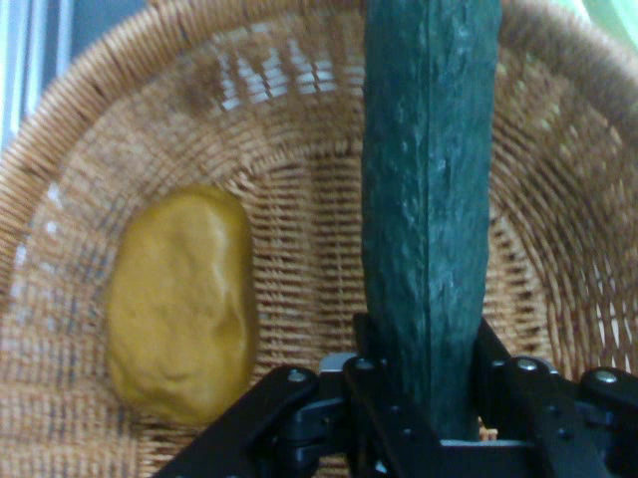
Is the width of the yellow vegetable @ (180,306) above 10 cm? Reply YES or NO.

NO

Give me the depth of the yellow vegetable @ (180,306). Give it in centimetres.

22.1 cm

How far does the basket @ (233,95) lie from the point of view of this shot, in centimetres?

26.7 cm

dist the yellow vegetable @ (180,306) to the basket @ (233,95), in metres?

0.101 m

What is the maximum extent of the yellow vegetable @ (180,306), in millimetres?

87 mm

